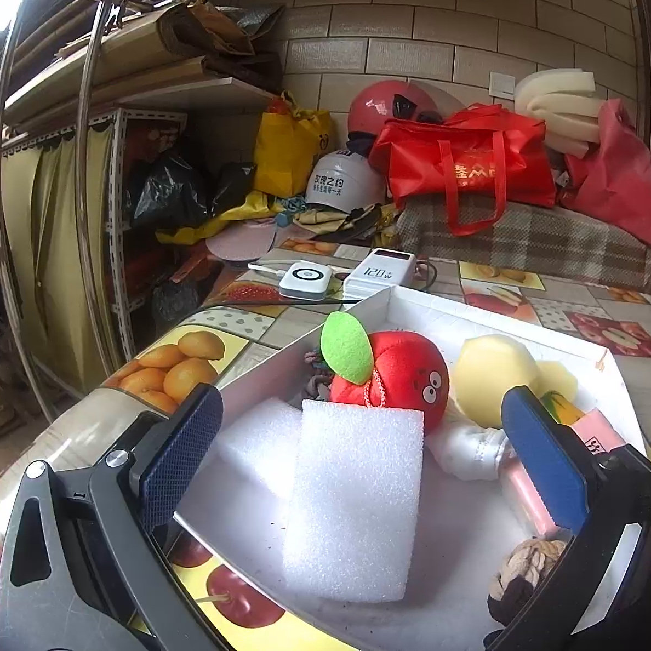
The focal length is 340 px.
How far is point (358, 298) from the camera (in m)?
0.391
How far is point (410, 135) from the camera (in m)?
0.676
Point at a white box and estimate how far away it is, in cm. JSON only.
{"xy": [467, 526], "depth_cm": 14.6}
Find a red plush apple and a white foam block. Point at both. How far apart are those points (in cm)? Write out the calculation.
Red plush apple: at (391, 370), depth ≈ 16.3 cm
White foam block: at (352, 521), depth ≈ 11.4 cm
Gap in the image plane ≈ 5.7 cm
Depth gap = 16.3 - 11.4 = 4.9 cm
Total distance = sqrt(gap in the image plane^2 + depth gap^2) = sqrt(5.7^2 + 4.9^2) = 7.5 cm
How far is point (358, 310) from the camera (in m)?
0.311
